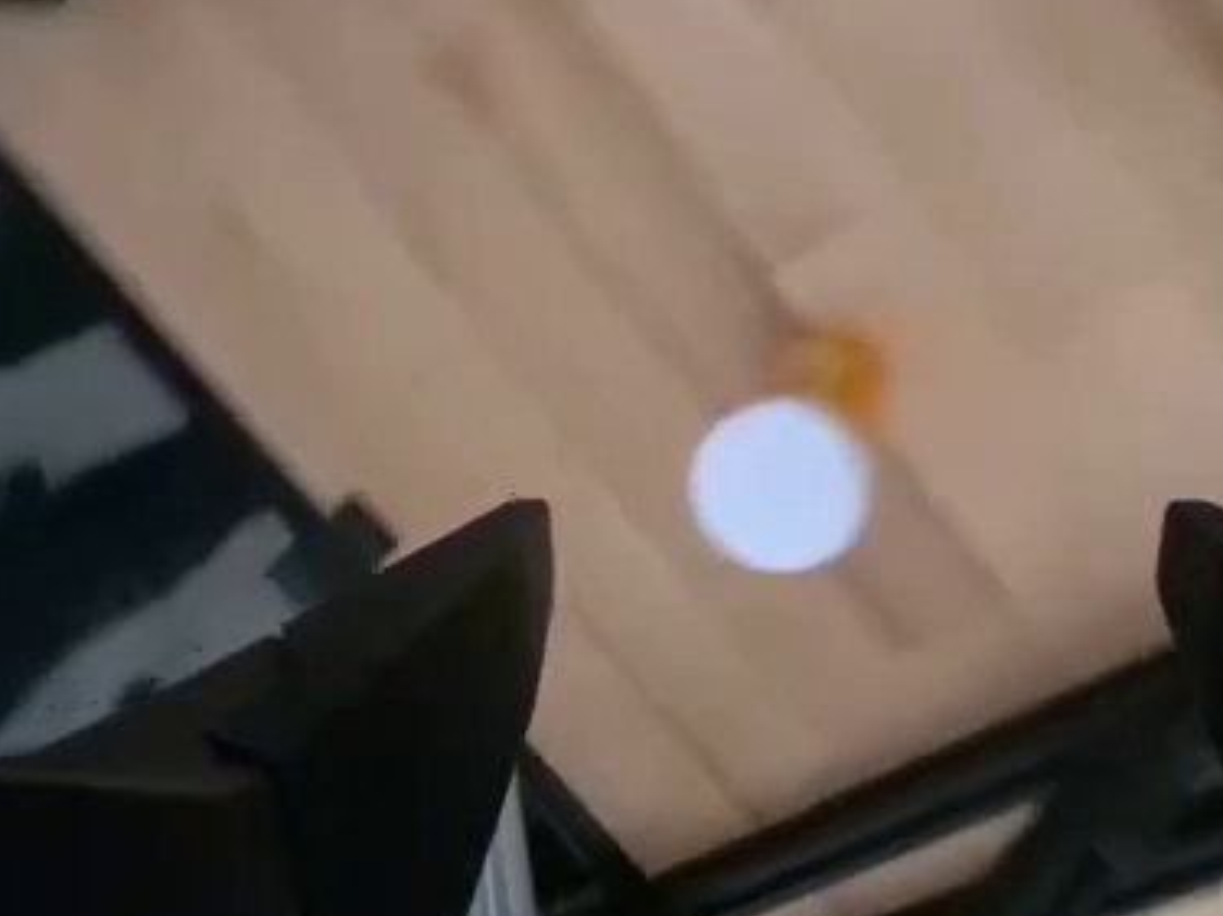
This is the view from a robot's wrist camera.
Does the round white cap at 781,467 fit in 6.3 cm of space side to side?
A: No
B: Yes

B

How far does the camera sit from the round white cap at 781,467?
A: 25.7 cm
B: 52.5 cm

A

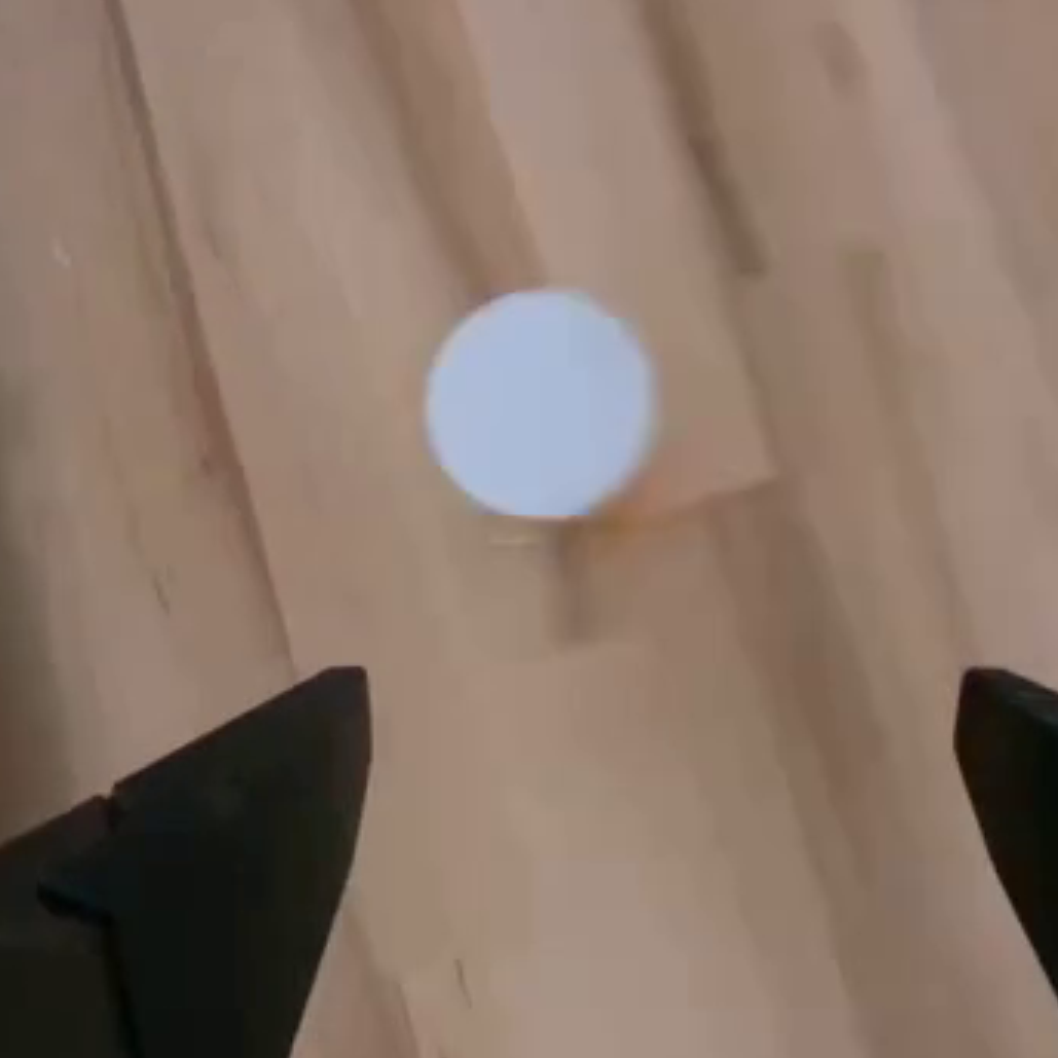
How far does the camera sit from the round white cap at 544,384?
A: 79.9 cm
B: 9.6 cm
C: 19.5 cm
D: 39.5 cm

C

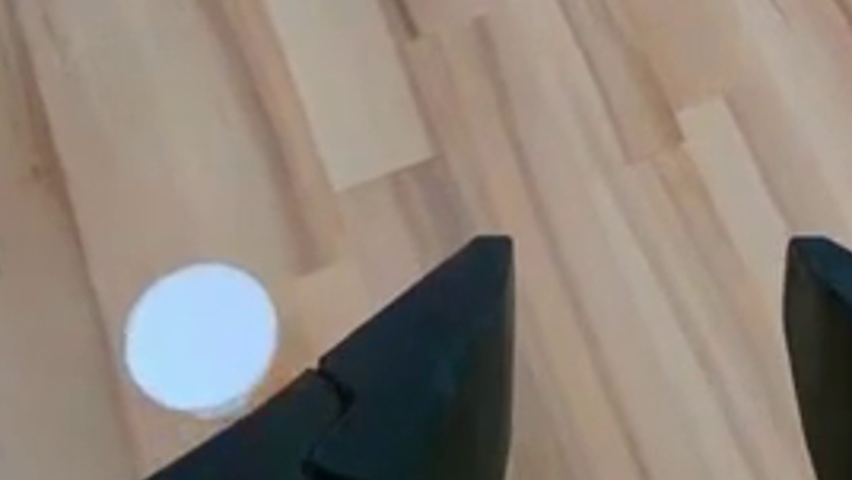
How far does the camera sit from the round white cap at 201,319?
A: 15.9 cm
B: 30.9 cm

B

